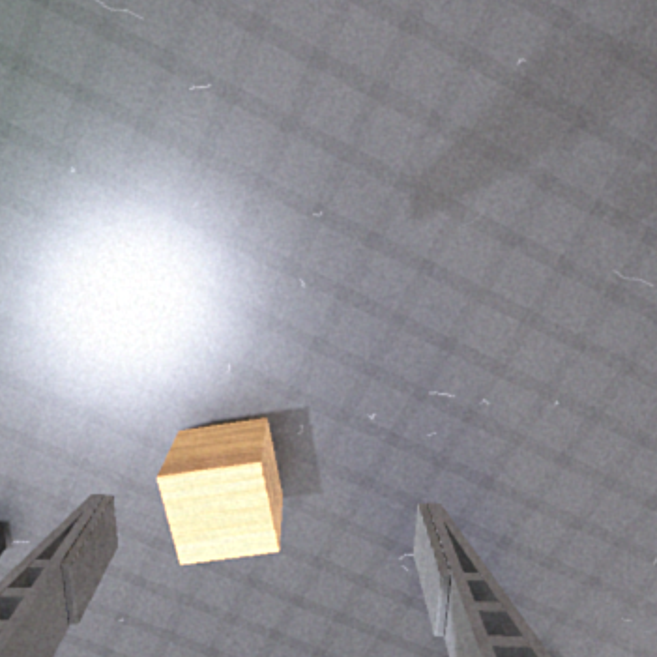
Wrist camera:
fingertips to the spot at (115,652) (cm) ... left by 13, down by 26, forward by 21
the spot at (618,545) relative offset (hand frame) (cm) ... right by 22, down by 16, forward by 22
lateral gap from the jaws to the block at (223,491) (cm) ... left by 4
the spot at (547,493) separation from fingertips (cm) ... 30
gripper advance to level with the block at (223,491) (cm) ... 15
